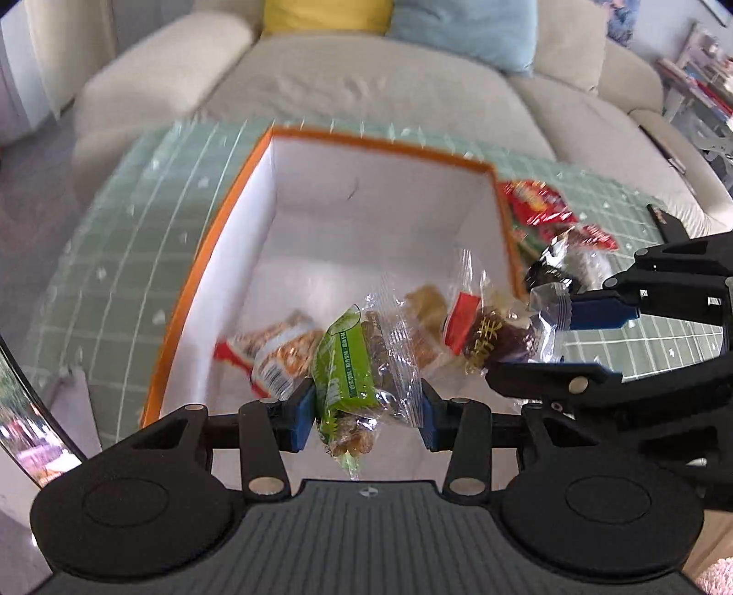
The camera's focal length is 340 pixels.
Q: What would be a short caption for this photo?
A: Robot grippers holding packaged snacks
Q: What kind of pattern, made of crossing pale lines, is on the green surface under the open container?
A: Checked
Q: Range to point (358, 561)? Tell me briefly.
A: Its depth is about 4.0 cm.
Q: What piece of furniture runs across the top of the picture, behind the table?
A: Sofa
